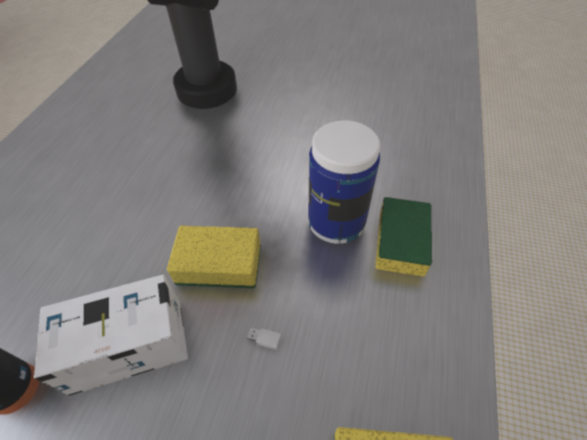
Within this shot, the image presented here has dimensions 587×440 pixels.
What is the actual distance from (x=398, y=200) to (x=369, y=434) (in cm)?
27.8

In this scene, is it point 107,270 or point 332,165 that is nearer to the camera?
point 332,165

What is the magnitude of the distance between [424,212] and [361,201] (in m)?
0.104

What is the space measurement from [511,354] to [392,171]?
915 mm

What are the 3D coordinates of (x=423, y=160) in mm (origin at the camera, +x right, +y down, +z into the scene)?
(200, -91, 588)

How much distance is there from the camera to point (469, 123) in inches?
25.20

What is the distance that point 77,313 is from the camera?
0.376m

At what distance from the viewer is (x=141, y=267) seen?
1.586ft

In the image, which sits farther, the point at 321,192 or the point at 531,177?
the point at 531,177

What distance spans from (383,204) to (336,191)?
0.357 feet

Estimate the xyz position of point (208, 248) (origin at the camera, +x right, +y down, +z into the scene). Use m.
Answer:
(-0.101, 0.034, 0.453)

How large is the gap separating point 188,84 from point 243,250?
366mm

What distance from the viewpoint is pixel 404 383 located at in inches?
15.48

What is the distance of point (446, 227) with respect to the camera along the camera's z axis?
51.1 cm

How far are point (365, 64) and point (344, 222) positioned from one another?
17.19 inches

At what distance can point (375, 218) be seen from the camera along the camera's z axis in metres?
0.523

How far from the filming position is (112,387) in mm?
397

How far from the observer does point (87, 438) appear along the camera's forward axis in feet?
1.209

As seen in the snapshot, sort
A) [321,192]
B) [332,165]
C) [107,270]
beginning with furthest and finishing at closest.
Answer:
[107,270], [321,192], [332,165]

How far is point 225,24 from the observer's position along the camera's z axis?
865mm

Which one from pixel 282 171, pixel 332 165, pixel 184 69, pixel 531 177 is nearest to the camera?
pixel 332 165

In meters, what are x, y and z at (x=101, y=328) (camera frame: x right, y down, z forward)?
(-0.184, 0.104, 0.366)
